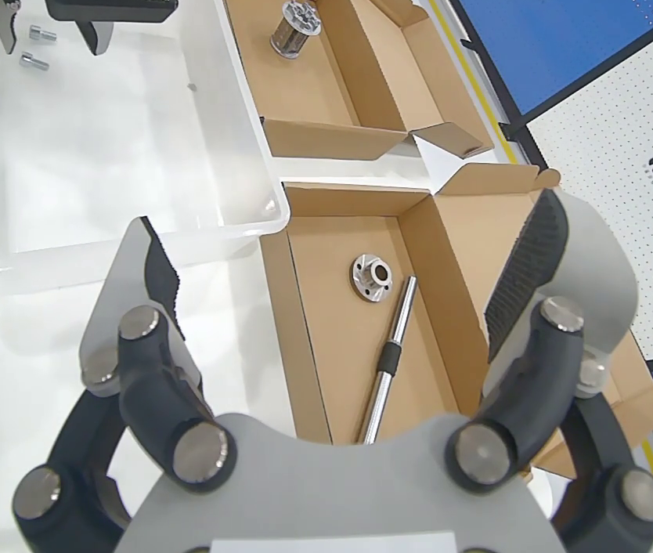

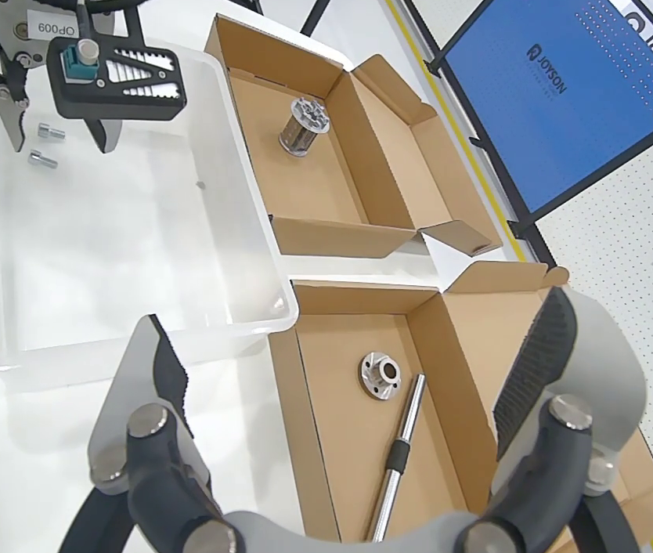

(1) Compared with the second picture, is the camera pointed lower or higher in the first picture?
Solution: Lower.
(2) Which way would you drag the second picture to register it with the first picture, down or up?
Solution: Up.
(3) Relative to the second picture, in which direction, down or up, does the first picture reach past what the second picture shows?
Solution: Down.
